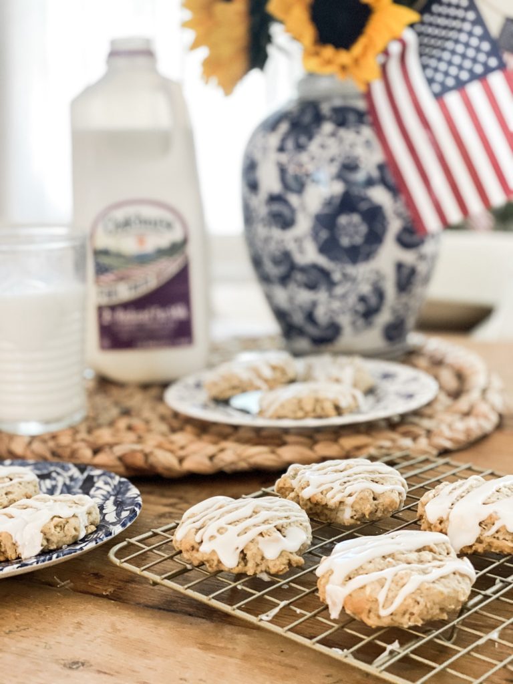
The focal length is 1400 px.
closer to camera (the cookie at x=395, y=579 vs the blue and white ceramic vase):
the cookie
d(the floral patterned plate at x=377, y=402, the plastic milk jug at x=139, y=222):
23.2 cm
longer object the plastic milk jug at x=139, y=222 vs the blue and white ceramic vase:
the plastic milk jug
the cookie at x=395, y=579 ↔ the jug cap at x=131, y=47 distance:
51.4 cm
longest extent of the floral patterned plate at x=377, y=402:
18.9 cm
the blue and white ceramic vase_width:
12.7 cm
